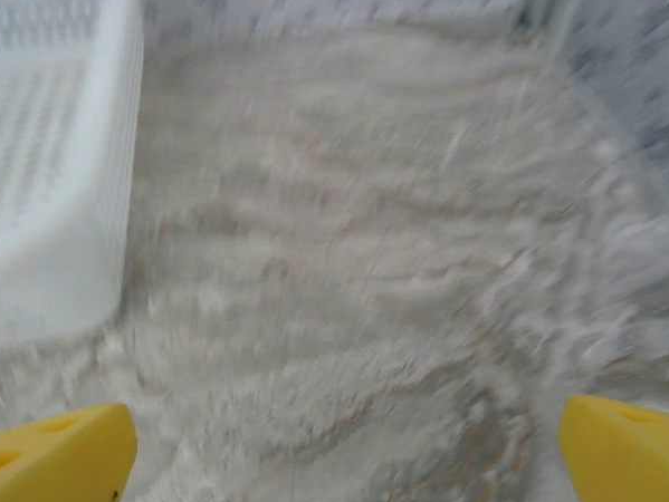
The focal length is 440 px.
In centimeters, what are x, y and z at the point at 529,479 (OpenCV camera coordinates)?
(7.8, 9.1, 16.9)

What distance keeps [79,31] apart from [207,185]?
0.21 meters

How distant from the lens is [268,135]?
0.992ft

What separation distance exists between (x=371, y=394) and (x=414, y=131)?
0.19 metres

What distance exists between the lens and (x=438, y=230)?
0.25 m

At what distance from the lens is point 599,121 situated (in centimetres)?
30.5

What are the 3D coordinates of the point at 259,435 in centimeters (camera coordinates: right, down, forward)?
(-3.1, 7.8, 18.2)

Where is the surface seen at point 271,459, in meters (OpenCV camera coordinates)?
(-0.026, 0.085, 0.176)

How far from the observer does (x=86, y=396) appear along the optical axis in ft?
0.64

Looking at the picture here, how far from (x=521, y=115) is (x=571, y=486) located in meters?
0.24

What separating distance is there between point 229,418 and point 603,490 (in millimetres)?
147

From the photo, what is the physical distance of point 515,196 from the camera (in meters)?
0.26

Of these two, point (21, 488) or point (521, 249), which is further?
point (521, 249)

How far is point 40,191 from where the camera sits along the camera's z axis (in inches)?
10.44

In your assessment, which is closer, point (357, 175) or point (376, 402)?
point (376, 402)

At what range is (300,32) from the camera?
0.39 metres

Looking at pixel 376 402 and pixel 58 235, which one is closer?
pixel 58 235

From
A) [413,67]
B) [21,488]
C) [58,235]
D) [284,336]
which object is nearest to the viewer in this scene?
[21,488]

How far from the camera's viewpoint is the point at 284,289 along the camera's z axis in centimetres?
22.6

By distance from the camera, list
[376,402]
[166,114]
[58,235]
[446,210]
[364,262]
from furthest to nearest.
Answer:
[166,114], [446,210], [364,262], [376,402], [58,235]

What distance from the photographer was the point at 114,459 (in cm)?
8.8

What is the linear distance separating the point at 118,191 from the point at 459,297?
181mm

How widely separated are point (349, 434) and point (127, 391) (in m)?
0.10
